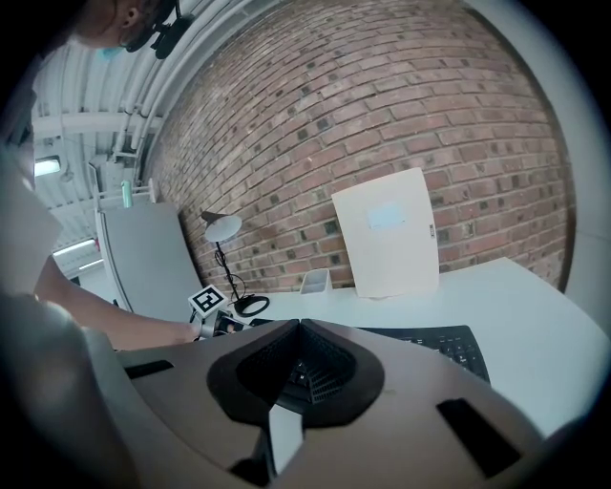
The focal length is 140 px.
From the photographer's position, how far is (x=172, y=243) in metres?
0.77

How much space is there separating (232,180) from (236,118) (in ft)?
1.03

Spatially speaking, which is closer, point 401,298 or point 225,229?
point 401,298

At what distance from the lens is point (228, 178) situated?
0.62m

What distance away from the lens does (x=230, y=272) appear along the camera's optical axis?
2.638 feet

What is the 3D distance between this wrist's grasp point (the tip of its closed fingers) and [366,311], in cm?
32.8

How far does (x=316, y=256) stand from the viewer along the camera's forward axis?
21.54 inches

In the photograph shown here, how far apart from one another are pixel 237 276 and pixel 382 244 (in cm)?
74.4

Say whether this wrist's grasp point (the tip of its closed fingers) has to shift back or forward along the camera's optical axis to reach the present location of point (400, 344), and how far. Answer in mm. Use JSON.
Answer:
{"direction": "back", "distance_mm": 44}

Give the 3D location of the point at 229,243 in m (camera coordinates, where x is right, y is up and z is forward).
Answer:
(-0.400, 0.025, 0.736)

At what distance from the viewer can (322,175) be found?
0.46 metres

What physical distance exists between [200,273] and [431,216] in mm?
1362

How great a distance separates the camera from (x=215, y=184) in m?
0.68

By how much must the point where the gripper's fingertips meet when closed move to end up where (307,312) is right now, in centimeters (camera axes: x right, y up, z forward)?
(2.2, -16.0, 34.2)

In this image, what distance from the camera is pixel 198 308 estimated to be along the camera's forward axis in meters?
0.23

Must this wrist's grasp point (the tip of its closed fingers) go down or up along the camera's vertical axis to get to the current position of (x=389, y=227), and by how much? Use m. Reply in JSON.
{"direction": "up", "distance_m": 0.103}

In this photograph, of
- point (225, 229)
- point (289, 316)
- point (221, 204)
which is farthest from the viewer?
point (221, 204)

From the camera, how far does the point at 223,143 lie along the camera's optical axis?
58.5 centimetres

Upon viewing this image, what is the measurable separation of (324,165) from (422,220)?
34.3cm

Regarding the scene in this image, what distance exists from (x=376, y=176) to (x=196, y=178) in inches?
38.70

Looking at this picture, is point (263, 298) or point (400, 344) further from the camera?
point (263, 298)

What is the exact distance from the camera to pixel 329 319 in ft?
1.25

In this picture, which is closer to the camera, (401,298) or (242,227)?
(401,298)

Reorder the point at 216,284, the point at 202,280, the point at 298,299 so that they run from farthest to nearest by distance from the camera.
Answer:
1. the point at 202,280
2. the point at 216,284
3. the point at 298,299

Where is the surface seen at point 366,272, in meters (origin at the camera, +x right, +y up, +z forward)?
(0.179, -0.072, 0.391)

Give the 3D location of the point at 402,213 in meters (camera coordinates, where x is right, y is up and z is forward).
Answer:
(0.244, 0.084, 0.311)

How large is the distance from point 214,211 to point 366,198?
0.77 meters
